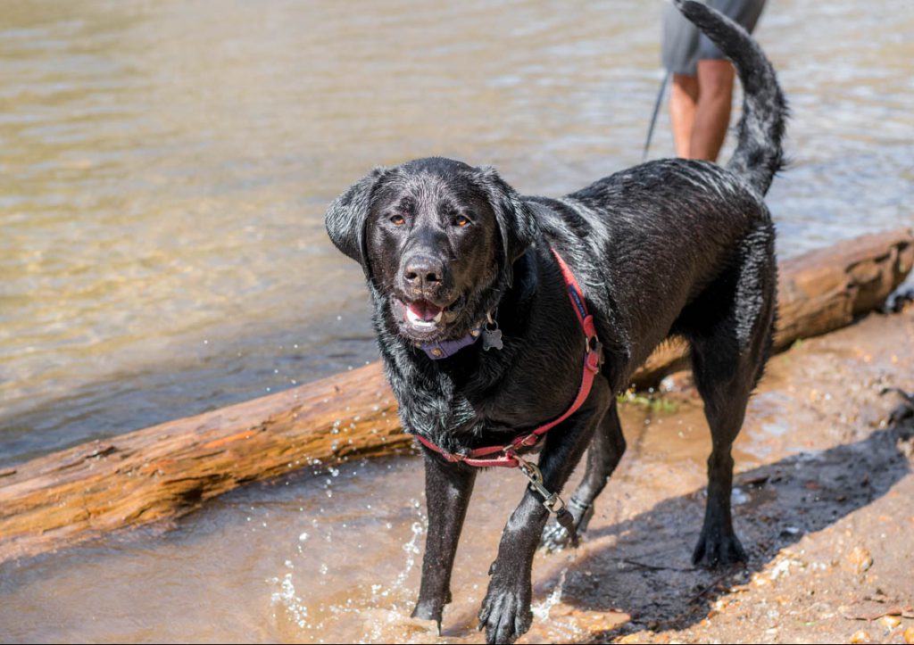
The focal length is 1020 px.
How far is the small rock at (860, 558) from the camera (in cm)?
405.1
